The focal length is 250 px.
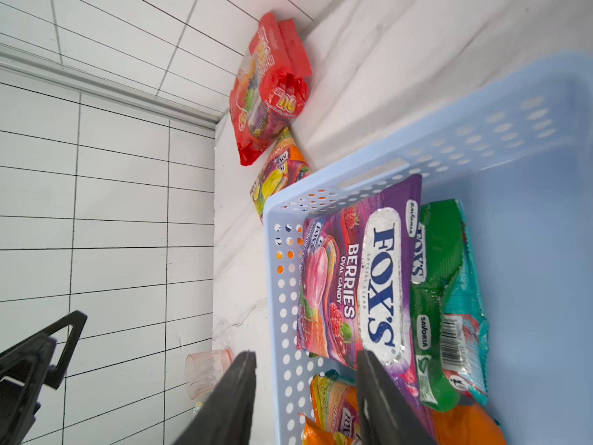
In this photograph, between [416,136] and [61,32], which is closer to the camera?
[416,136]

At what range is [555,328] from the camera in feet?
0.501

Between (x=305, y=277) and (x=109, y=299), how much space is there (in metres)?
0.493

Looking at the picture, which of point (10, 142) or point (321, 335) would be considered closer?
point (321, 335)

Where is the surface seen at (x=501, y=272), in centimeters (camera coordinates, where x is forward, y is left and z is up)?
(17.6, -14.9, -3.4)

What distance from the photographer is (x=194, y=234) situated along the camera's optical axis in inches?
25.59

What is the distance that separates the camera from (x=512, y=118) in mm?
127

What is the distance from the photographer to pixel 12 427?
194mm

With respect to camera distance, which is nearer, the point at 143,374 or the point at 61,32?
the point at 61,32

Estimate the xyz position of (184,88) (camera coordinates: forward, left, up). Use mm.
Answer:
(569, 250, 281)

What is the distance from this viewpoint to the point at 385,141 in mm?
168

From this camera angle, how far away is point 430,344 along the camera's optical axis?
175 mm

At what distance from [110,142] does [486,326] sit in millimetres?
712

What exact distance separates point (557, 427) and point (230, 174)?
562mm

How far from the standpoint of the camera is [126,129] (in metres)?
0.585

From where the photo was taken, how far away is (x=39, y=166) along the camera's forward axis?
49.1 centimetres

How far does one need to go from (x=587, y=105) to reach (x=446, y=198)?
4.42 inches
